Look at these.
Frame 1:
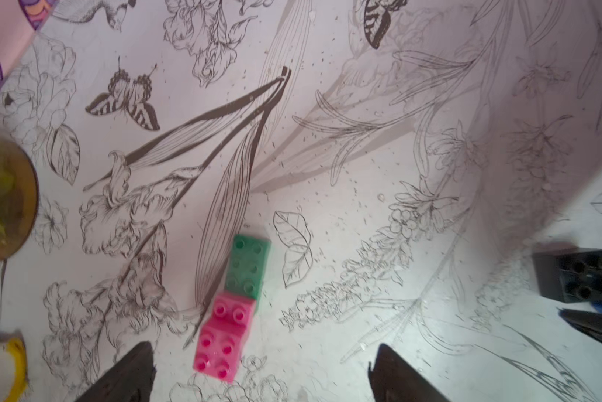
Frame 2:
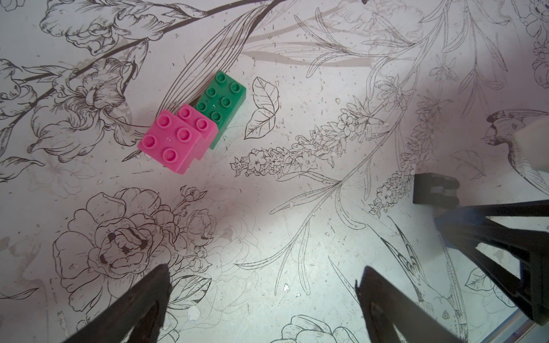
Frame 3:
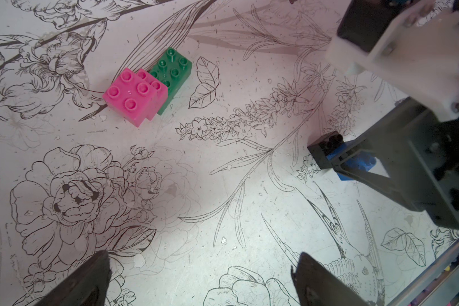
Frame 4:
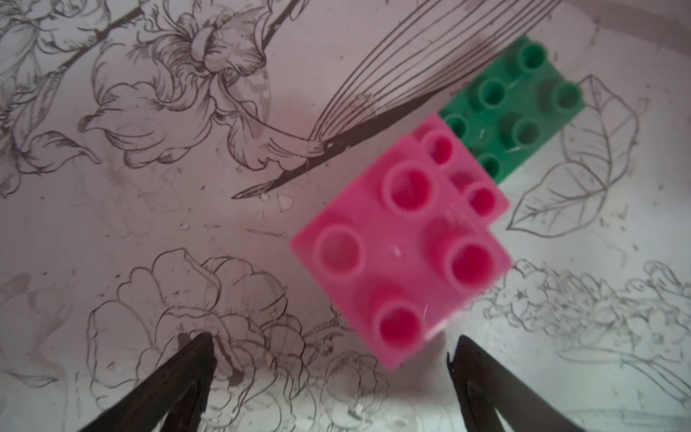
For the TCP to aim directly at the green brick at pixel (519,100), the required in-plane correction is 62 mm right and 82 mm up.
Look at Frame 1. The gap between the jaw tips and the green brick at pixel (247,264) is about 123 mm.
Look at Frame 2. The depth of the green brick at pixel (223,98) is 178 mm.
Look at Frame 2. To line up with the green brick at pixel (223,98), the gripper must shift left.
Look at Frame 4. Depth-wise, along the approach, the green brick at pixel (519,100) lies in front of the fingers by 26 mm.
